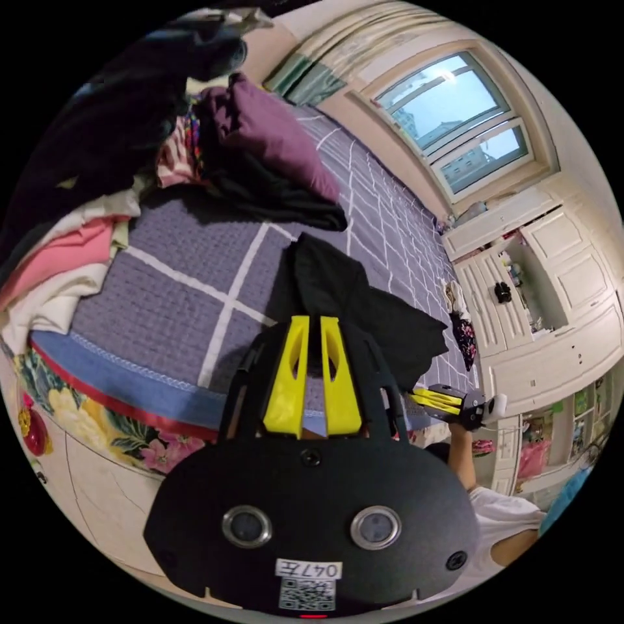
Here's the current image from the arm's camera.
In the comparison between the spot at (195, 377) and the spot at (460, 209), the closer to the camera is the spot at (195, 377).
From the camera's viewpoint, the closer of the spot at (272, 153) and the spot at (210, 220) is the spot at (272, 153).
The range from the camera to the spot at (398, 178) is 53.7 in.
Out of the spot at (260, 243) and the spot at (342, 230), the one further from the camera is the spot at (342, 230).
The vector from the spot at (398, 178) to the spot at (272, 153) has a length of 74.1 in.
Between the spot at (195, 377) and the spot at (460, 209), the distance is 102.1 in.
